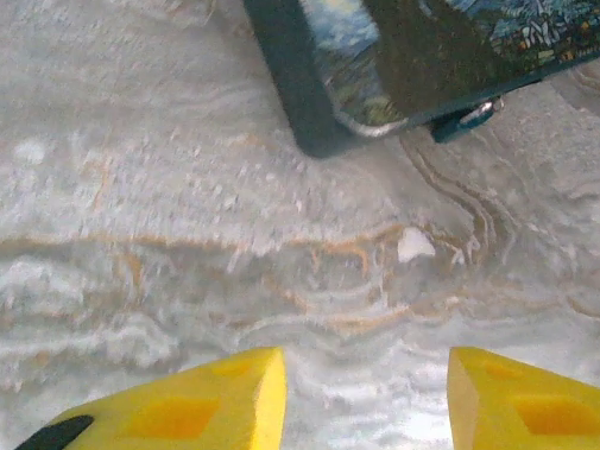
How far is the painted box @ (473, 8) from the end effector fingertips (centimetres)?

14.6cm.

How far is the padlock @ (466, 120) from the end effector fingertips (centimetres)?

16.3cm.

